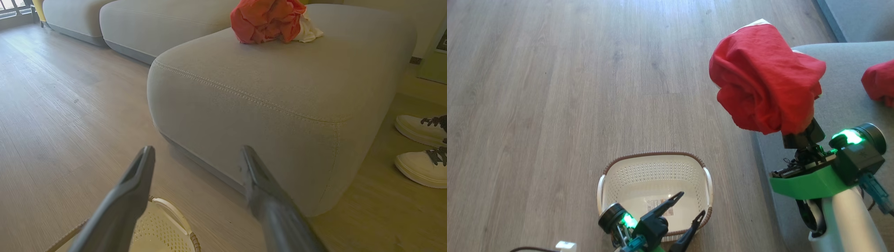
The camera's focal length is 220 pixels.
- Can you tell how much farther the camera is from point (58, 231) than from point (326, 101)? Tell me briefly.
- Roughly 5.2 in farther from the camera.
- Which object lies further away from the lens, point (126, 76) or point (98, 9)? Answer in a sentence.
- Point (98, 9) is the farther one.
- Camera-wise, point (7, 114) or point (259, 63), which is closer? Answer in a sentence.
- Point (259, 63) is closer to the camera.
- Report the depth value at point (272, 126). Answer in a sentence.
- That's 16.1 in.
- Estimate, in the real 3D scene, the distance from point (259, 63) to point (98, 9). Tell me briefly.
- About 62.0 in apart.
